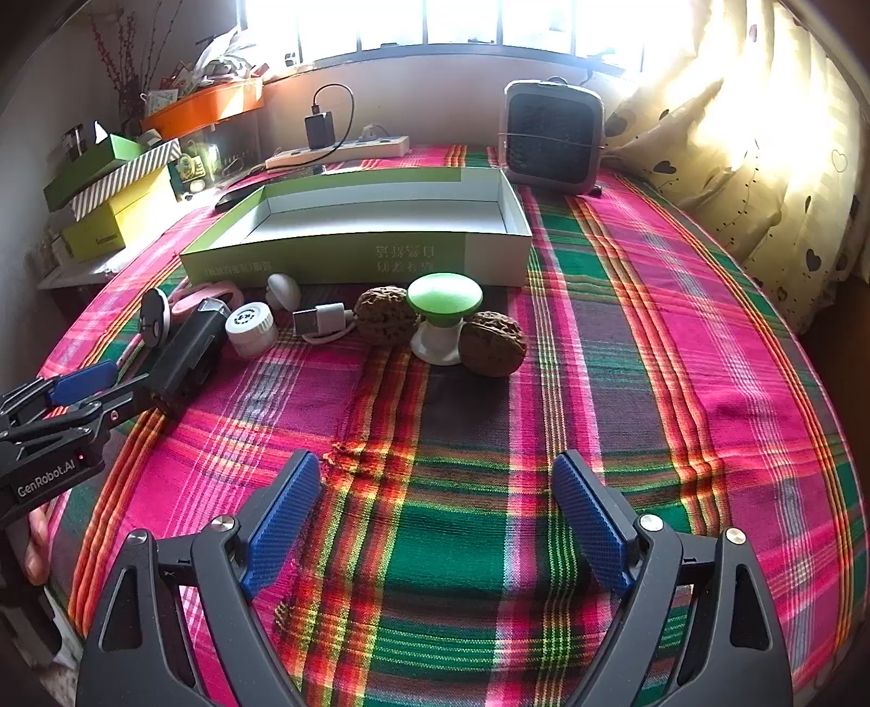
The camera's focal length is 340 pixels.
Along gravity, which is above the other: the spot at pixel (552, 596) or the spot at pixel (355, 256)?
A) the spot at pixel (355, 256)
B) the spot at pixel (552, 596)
A
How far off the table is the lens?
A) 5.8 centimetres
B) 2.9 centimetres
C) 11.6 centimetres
C
